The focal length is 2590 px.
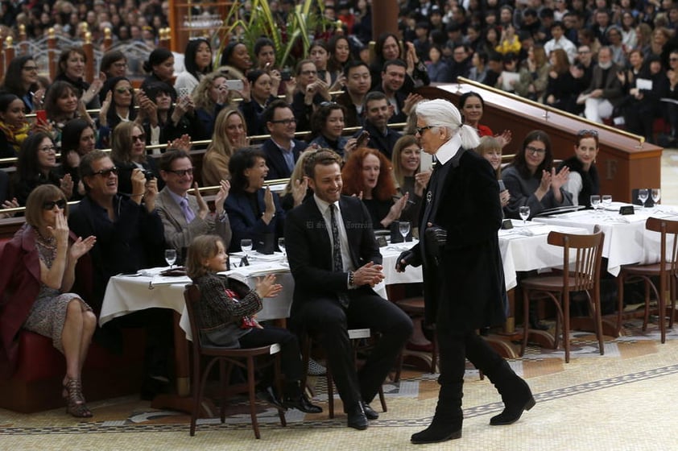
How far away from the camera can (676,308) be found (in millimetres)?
17344

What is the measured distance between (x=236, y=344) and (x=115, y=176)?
1879 mm

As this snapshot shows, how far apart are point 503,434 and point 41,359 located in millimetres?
2811

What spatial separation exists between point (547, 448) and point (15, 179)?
5.34 meters

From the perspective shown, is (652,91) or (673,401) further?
(652,91)

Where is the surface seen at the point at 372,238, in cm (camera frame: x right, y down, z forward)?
(17, 7, 1330)

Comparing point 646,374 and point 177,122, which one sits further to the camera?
point 177,122

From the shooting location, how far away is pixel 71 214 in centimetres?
1400

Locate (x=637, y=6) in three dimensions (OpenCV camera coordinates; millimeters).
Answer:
(4176, -3072, 36187)

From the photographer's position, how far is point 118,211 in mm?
14156

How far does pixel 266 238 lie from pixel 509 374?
9.28 ft

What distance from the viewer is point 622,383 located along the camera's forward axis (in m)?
13.8

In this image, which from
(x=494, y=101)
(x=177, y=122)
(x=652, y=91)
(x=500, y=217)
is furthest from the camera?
(x=652, y=91)

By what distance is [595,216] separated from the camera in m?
17.0

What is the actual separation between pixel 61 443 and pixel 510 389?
86.0 inches

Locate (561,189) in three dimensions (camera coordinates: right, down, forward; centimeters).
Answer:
(154, -25, 1783)

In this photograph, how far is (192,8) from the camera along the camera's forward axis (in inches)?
1355

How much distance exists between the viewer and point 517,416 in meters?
12.2

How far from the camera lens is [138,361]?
47.3 feet

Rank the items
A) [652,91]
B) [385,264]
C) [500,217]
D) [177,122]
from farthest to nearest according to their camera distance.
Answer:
[652,91] → [177,122] → [385,264] → [500,217]

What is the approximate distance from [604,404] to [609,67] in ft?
66.0

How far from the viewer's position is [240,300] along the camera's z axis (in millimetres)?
12531

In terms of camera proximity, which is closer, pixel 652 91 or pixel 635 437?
pixel 635 437
